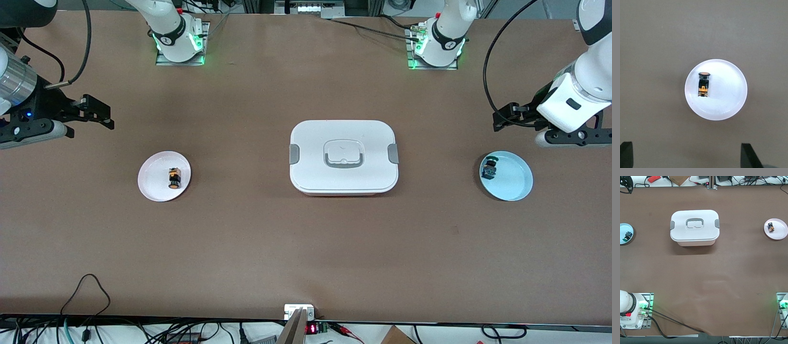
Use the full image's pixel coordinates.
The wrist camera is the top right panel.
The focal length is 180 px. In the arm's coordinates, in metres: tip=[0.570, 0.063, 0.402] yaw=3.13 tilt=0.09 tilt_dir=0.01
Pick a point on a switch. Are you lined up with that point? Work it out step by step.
Switch: pixel (704, 85)
Going straight down, the gripper lands at: (707, 86)
Offset right in the image ≈ -0.009 m
Offset up in the image ≈ 0.003 m
Image right, in the arm's axes = (cos(yaw), sin(yaw)) = (cos(3.13), sin(3.13)) = (-1.000, 0.012)
Image up, in the arm's axes = (-sin(yaw), cos(yaw)) = (-0.012, -1.000)
Move = offset right × image right + offset up × image up = -0.009 × (-1.000, 0.012) + 0.003 × (-0.012, -1.000) = (0.009, -0.003) m
New position = tip + move = (0.570, 0.063) + (0.009, -0.003) = (0.579, 0.060) m
Distance to move = √(0.009² + (-0.003)²) = 0.009 m
Lined up (within 0.02 m)? 0.009 < 0.02, so yes
